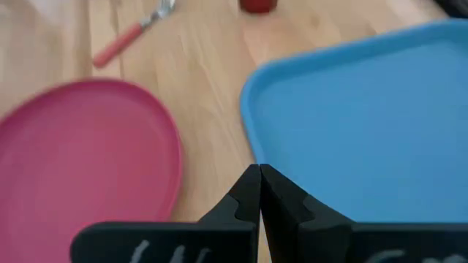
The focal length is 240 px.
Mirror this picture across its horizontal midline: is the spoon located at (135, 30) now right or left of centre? left
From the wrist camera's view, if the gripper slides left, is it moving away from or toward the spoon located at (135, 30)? toward
